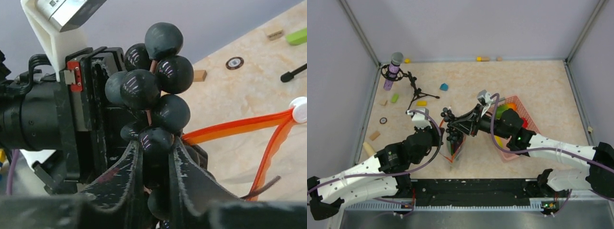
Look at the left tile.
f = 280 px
Input: How much is the width of the dark grapes near 154,85? Reply in plain English.
Output: That'd be about 0.8 inches.
